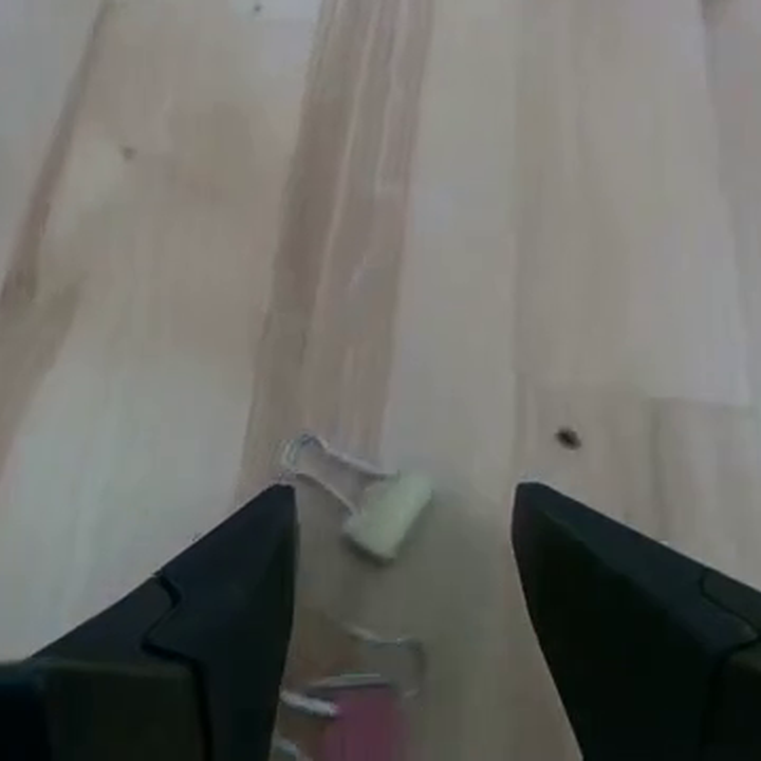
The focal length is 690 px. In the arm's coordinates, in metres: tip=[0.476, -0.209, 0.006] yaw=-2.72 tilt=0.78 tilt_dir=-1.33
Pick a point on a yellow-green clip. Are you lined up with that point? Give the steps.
Yellow-green clip: pixel (383, 512)
Where the gripper would land, going straight down: (384, 521)
Offset right in the image ≈ -0.001 m
Offset up in the image ≈ 0.001 m
Image right, in the arm's axes = (cos(yaw), sin(yaw)) = (cos(-2.72), sin(-2.72)) = (-0.912, -0.409)
Image up, in the arm's axes = (-sin(yaw), cos(yaw)) = (0.409, -0.912)
Move = offset right · image right + offset up · image up = -0.001 · (-0.912, -0.409) + 0.001 · (0.409, -0.912) = (0.001, -0.001) m
New position = tip + move = (0.476, -0.209) + (0.001, -0.001) = (0.477, -0.210) m
Length of the move = √(0.001² + (-0.001)²) = 0.001 m
Lined up (within 0.02 m)? 0.001 < 0.02, so yes
